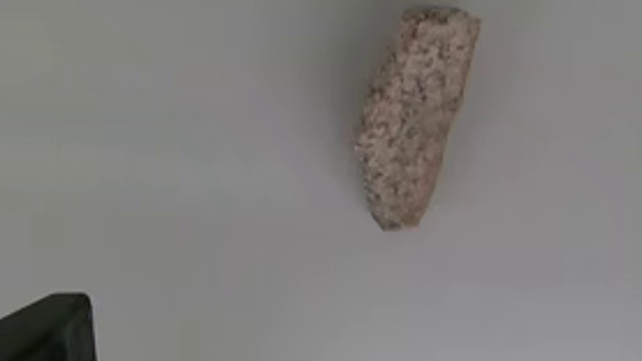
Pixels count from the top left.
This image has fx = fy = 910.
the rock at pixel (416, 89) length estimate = 6.7 cm
